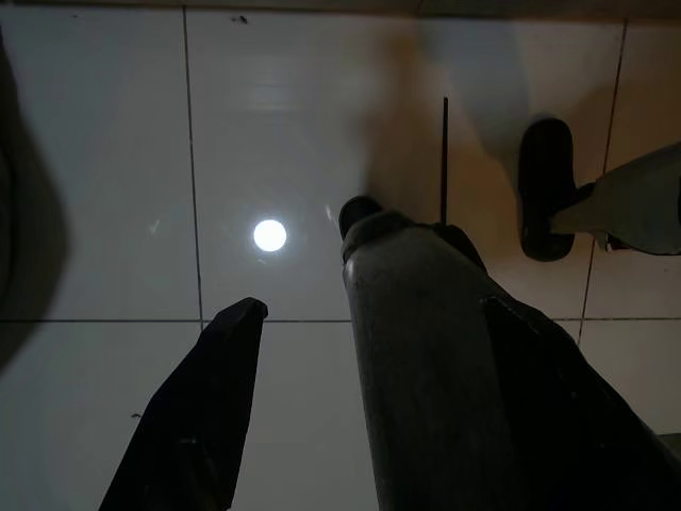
Query: How far from the camera would you say the surface at (x=451, y=183) is? Answer in a sentence.
Result: I'd say 57.2 cm.
Query: camera to the surface at (x=195, y=35) distance pls
Tell me briefly.
Result: Close to 52.5 cm.
Query: How far off is the surface at (x=227, y=194) from whoever took this picture? Answer in a sentence.
Result: Its depth is about 57.2 cm.
Query: what's the real distance the surface at (x=439, y=162) to the surface at (x=176, y=319)
Tell me briefly.
Result: About 41.6 cm.
Query: How far does the surface at (x=439, y=162) lie from the point of view of this shot? Tell me briefly.
Result: Roughly 56.7 cm.
Query: So how far away from us is the surface at (x=496, y=213) in this picture? Answer in a sentence.
Result: I'd say 58.1 cm.
Query: From this vantage point, how far off is the surface at (x=176, y=319)? Answer in a sentence.
Result: The depth is 60.1 cm.
